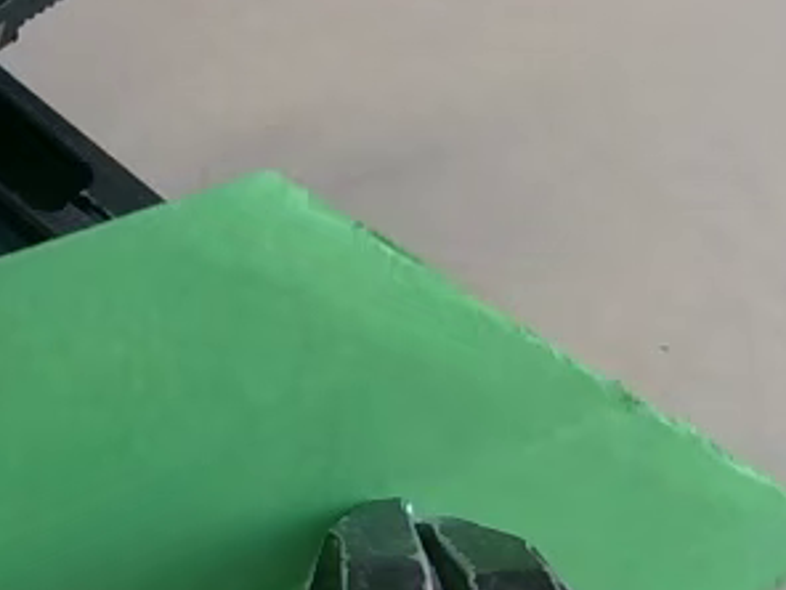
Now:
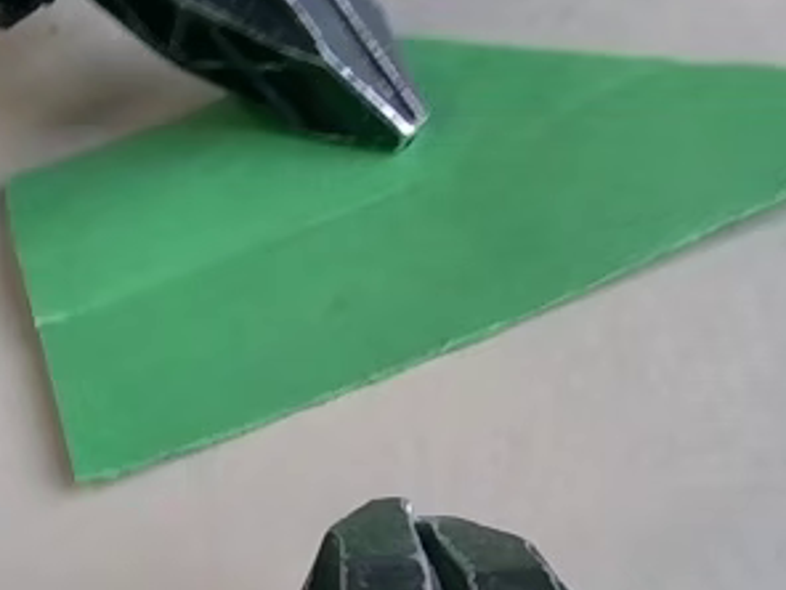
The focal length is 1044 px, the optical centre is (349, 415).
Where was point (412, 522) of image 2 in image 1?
on the gripper
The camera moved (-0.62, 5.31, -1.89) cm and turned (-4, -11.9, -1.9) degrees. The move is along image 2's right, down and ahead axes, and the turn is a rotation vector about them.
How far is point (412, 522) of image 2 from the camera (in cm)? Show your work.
In image 1: it moves with the camera, so can't triangulate
Estimated depth ~ 8.6 cm
